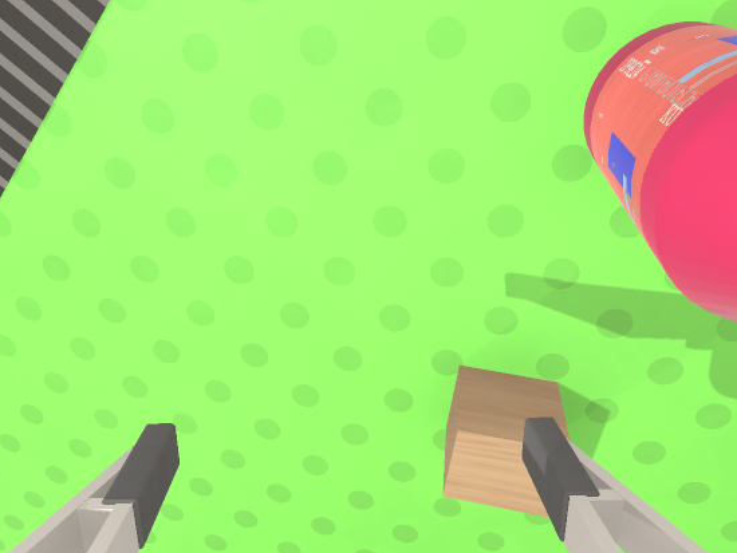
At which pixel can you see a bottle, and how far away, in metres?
[700, 160], 0.123 metres

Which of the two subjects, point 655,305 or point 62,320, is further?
point 62,320

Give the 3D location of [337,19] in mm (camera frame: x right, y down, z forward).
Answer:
(-11, -93, 215)

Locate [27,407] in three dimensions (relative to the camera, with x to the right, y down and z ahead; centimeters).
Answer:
(-19.2, 7.4, 33.2)

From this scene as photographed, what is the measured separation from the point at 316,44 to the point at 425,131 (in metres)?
0.051

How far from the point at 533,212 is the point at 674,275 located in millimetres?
103

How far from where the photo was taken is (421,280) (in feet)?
0.847

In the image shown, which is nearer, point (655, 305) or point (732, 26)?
point (732, 26)

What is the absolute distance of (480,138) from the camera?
0.227 metres

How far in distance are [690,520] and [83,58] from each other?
1.136ft

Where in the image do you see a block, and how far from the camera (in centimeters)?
(496, 437), 23.6 centimeters

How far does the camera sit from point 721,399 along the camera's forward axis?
0.863 ft

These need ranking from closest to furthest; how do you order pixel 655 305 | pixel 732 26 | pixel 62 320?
pixel 732 26, pixel 655 305, pixel 62 320

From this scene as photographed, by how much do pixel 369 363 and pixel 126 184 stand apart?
136 mm

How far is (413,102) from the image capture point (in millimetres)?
224

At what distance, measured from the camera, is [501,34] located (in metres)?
0.209

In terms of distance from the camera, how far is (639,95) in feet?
0.539

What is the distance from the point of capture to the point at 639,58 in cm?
18.3

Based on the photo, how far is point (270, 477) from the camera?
0.328m
